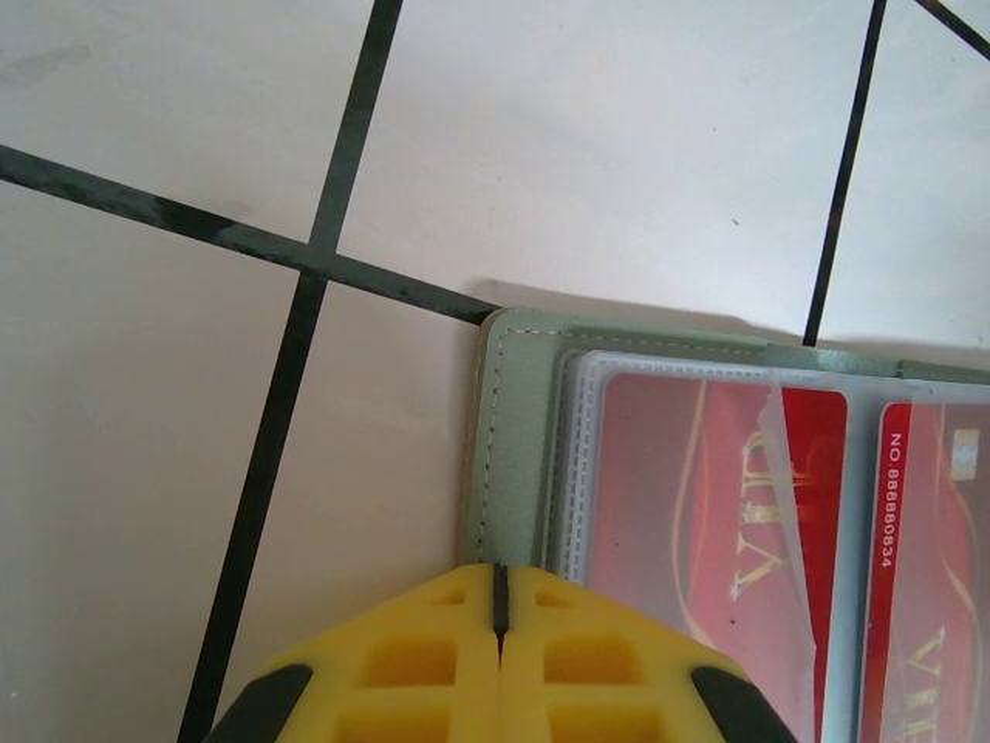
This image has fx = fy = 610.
Give me the range from the camera to the red credit card at (692, 525). 102 mm
Where do I need to move, side to side and up and down, to be pointing at the red credit card at (692, 525)? 32 mm to the right; 4 mm up
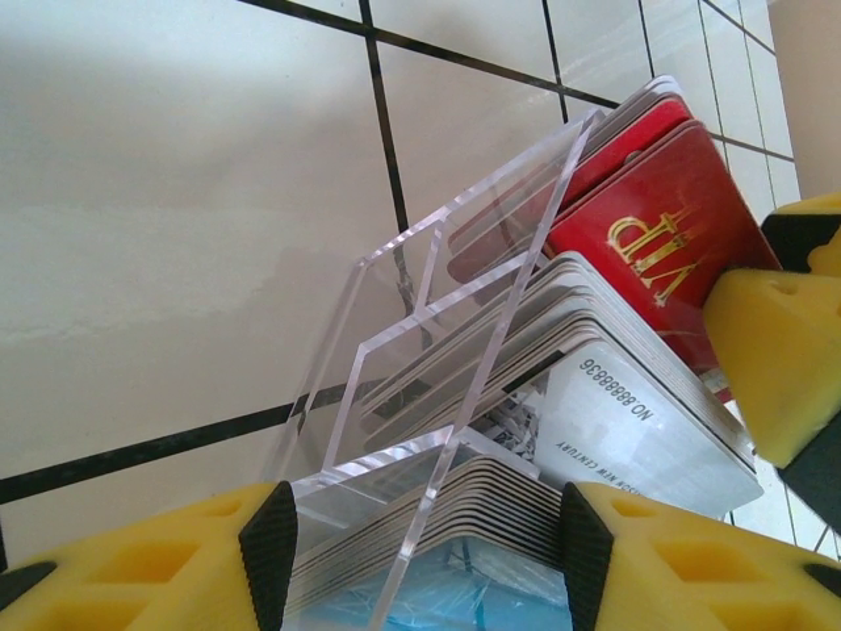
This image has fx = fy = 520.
Give me the range from the camera to the red VIP card at (666, 224). 102 mm
Where do I need to move, side to side and up and down, to be pointing at the red VIP card at (666, 224)? 48 mm to the right; 44 mm up
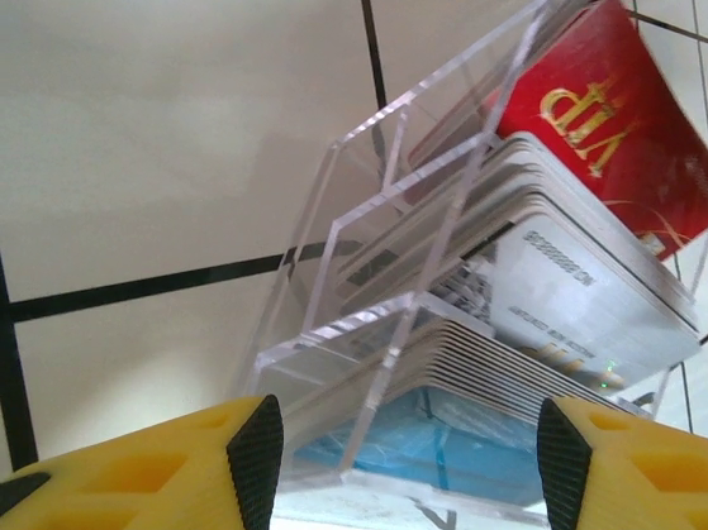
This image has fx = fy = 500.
Give me the range from the camera to the red VIP card at (595, 99). 103 mm
Where do I need to move, side to side and up and down, to be pointing at the red VIP card at (595, 99)? 38 mm to the right; 52 mm up
